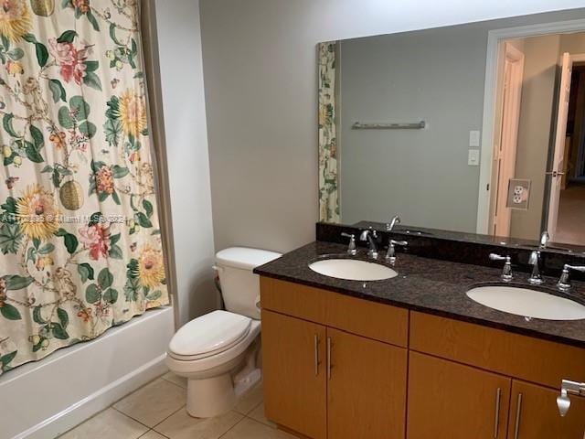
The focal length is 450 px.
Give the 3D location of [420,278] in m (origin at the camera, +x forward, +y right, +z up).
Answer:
(1.82, 0.52, -0.24)

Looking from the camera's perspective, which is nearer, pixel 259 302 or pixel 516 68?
pixel 516 68

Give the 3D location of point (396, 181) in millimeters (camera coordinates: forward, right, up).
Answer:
(2182, 506, 185)

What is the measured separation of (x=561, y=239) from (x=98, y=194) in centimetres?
213

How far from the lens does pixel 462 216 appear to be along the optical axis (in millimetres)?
2035

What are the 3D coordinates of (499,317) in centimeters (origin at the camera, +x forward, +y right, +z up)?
(143, 66, -32)

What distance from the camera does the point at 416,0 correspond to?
1.95m

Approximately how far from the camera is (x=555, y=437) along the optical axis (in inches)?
54.9

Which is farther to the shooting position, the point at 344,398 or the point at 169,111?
the point at 169,111

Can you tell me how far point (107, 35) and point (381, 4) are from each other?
1.33 m

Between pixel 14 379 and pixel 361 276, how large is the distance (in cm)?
161

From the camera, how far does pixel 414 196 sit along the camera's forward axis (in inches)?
84.4

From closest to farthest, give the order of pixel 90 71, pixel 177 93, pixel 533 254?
pixel 533 254, pixel 90 71, pixel 177 93

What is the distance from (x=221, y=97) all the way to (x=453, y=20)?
4.42ft

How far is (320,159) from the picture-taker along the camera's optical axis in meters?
2.34

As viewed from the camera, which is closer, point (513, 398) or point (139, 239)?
point (513, 398)

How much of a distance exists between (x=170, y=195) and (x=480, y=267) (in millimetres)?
1688

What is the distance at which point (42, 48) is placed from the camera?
6.41 feet

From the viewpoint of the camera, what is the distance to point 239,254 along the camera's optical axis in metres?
2.60

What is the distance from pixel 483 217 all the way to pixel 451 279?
0.38 m

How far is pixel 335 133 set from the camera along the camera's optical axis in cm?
229

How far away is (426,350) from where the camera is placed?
5.21ft

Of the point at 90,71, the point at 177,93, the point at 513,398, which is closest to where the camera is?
the point at 513,398
